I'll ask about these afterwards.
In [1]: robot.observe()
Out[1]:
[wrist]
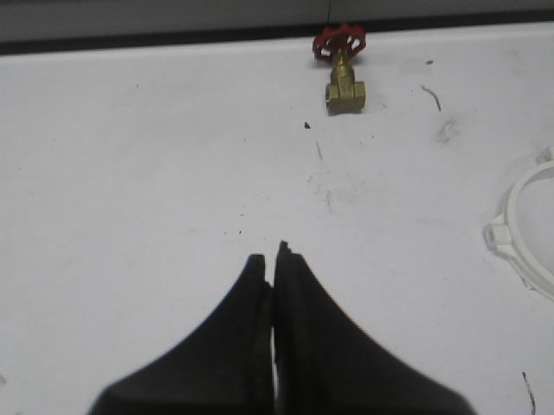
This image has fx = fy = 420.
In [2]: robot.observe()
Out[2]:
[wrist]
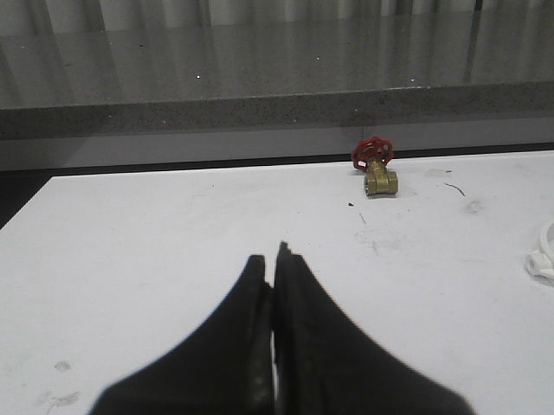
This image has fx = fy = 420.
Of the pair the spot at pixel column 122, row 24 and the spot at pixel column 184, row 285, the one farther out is the spot at pixel column 122, row 24.
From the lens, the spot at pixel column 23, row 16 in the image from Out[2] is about 43.2 inches away.
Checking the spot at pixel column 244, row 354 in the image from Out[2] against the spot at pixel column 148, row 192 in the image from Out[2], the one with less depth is the spot at pixel column 244, row 354 in the image from Out[2].
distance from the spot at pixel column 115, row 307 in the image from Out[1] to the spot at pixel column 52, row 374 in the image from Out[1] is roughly 2.3 inches
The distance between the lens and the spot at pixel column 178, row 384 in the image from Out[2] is 2.4 inches.
